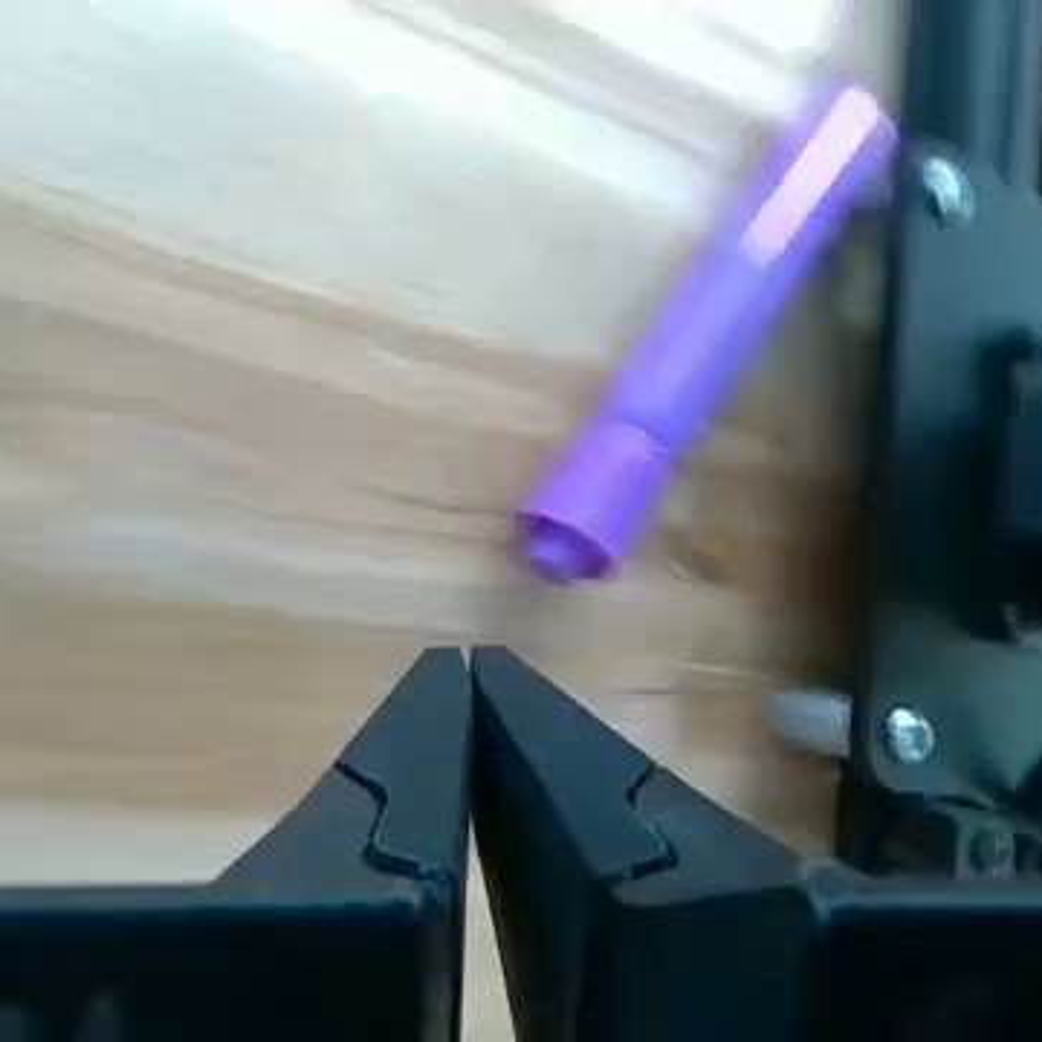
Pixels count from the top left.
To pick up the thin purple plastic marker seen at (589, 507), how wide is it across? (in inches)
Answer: It measures about 0.7 inches.
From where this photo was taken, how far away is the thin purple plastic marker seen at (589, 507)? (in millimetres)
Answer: 158 millimetres.
